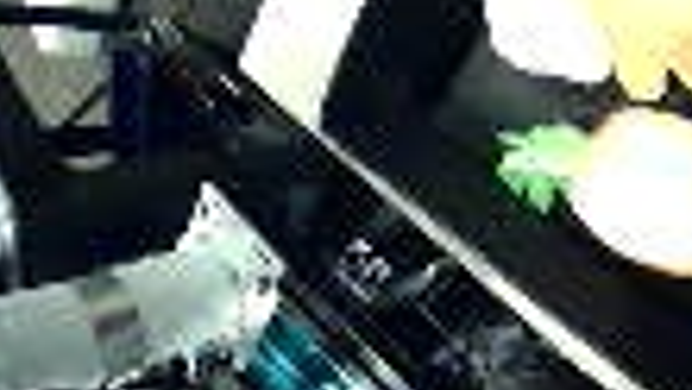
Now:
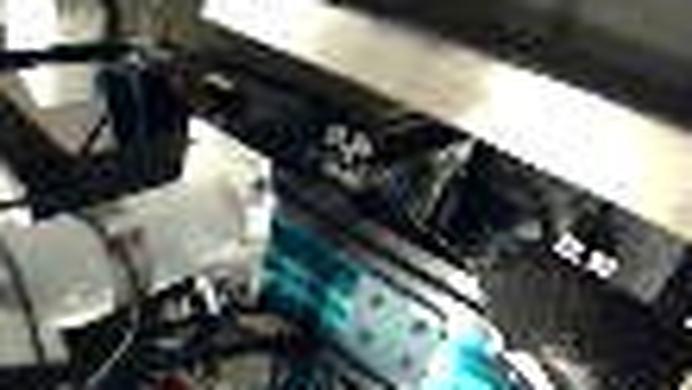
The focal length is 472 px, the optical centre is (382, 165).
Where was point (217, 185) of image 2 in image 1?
[219, 261]
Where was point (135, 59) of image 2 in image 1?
[146, 38]
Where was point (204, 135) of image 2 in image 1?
[217, 206]
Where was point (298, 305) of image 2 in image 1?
out of view
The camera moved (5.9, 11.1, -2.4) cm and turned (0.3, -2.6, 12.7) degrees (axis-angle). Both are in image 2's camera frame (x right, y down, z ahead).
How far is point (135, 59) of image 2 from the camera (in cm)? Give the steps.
In image 1: (146, 38)
Lens distortion: too large to triangulate
Depth by eye ~ 129.3 cm
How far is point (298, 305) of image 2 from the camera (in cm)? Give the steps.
In image 1: out of view, so can't triangulate
Depth by eye ~ 49.2 cm
